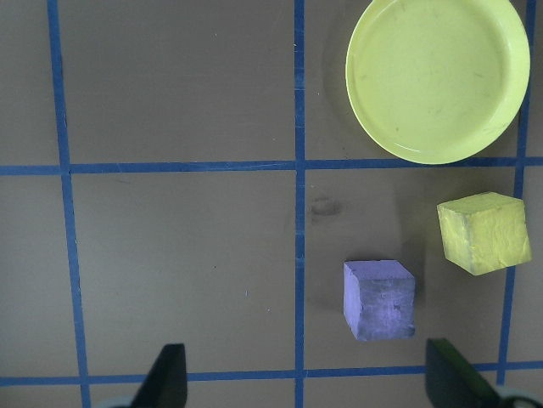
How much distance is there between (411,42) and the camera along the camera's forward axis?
1.291 ft

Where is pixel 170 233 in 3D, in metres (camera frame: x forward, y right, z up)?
(0.419, -0.112, -0.032)

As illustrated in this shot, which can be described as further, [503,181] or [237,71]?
[503,181]

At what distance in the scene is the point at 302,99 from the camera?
1.317ft

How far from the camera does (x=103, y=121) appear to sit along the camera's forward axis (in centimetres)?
39.8

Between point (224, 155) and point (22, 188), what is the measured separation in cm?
21.2

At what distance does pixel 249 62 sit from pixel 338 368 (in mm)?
351

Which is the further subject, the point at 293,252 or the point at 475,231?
the point at 293,252

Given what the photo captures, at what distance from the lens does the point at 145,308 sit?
1.417 feet

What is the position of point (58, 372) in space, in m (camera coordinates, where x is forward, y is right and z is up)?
(0.441, -0.244, -0.191)

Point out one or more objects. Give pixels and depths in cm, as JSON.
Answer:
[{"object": "purple block", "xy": [380, 298], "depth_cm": 37.7}, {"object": "plate", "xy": [435, 77], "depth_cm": 40.1}, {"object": "yellow block", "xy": [484, 232], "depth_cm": 36.9}]

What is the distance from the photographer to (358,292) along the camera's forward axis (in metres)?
0.380

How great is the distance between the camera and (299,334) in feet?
1.454

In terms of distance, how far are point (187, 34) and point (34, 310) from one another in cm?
33.7

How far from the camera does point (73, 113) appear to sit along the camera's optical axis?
1.300 ft

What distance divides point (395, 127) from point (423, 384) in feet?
0.982

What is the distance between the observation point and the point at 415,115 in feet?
1.331
